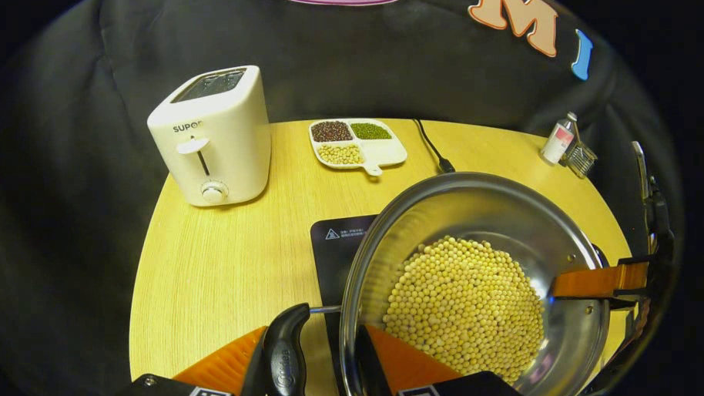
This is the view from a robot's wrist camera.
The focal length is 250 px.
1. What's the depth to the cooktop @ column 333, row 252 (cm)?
21.5 centimeters
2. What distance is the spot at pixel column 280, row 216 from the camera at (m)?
0.289 meters
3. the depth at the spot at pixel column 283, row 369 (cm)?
8.8 centimeters
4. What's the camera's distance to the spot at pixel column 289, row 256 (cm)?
24.9 centimeters
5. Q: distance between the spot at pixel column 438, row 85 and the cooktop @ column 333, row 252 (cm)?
45.3 centimeters
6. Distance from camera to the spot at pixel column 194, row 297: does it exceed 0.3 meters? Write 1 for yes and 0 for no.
0
